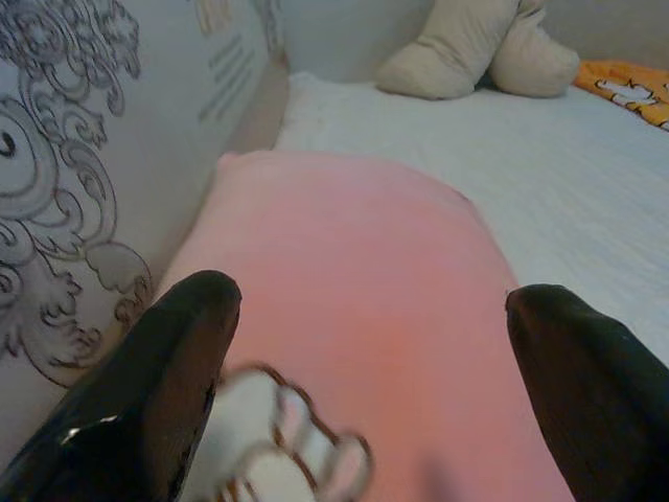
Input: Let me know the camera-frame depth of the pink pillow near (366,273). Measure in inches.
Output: Around 8.9 in.
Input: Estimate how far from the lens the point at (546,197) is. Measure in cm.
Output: Close to 60.5 cm.
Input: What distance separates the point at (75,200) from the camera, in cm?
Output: That's 22.4 cm.
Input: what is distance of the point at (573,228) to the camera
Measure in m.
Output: It's 0.538 m away.
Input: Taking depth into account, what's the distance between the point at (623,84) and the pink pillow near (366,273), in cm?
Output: I'd say 115.8 cm.
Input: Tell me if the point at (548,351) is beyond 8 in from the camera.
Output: Nope
